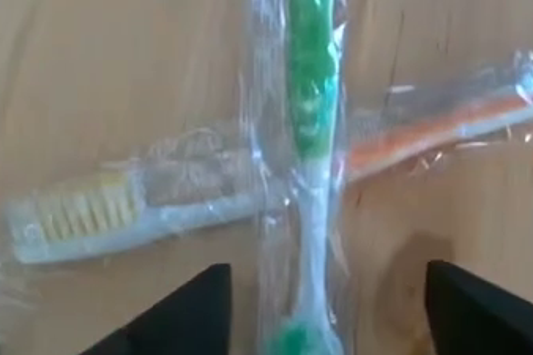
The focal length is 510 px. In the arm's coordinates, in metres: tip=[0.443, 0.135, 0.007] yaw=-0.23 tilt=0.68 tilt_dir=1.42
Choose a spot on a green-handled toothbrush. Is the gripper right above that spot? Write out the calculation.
Green-handled toothbrush: at (308, 179)
Where the gripper would land: (337, 286)
Offset right in the picture ≈ -0.006 m
Offset up in the picture ≈ 0.024 m
Picture right, in the arm's axes = (cos(yaw), sin(yaw)) = (cos(-0.23), sin(-0.23)) = (0.974, -0.228)
Picture up, in the arm's axes = (-sin(yaw), cos(yaw)) = (0.228, 0.974)
Move = offset right × picture right + offset up × picture up = -0.006 × (0.974, -0.228) + 0.024 × (0.228, 0.974) = (0.000, 0.025) m
Goal = tip + move = (0.443, 0.135) + (0.000, 0.025) = (0.443, 0.160) m
Distance to move = √(0.000² + 0.025²) = 0.025 m
Lined up (within 0.02 m)? 0.025 ≥ 0.02, so no
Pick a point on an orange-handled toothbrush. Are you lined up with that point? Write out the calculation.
Orange-handled toothbrush: at (443, 125)
Where the gripper would land: (337, 286)
Offset right in the picture ≈ 0.029 m
Offset up in the picture ≈ 0.040 m
Picture right, in the arm's axes = (cos(yaw), sin(yaw)) = (cos(-0.23), sin(-0.23)) = (0.974, -0.228)
Picture up, in the arm's axes = (-sin(yaw), cos(yaw)) = (0.228, 0.974)
Move = offset right × picture right + offset up × picture up = 0.029 × (0.974, -0.228) + 0.040 × (0.228, 0.974) = (0.037, 0.032) m
Goal = tip + move = (0.443, 0.135) + (0.037, 0.032) = (0.480, 0.167) m
Distance to move = √(0.037² + 0.032²) = 0.049 m
Lined up (within 0.02 m)? 0.049 ≥ 0.02, so no
